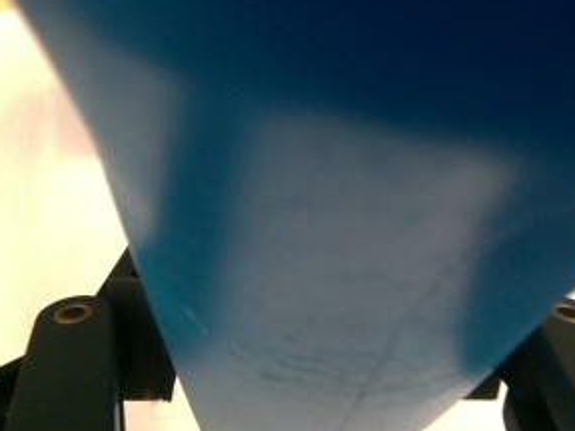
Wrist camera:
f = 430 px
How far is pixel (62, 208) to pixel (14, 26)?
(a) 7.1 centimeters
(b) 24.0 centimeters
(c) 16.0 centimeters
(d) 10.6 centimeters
b
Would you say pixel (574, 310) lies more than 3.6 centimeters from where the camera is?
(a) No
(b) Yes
b
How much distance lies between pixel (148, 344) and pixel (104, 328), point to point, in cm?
1.3 centimeters.
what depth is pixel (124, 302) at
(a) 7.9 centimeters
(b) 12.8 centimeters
a
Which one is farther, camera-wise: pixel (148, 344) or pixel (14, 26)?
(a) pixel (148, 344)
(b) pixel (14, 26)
b
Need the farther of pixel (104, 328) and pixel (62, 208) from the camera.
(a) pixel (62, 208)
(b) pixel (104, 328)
a
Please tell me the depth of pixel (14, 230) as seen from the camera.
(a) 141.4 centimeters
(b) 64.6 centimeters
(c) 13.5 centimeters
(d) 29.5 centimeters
d
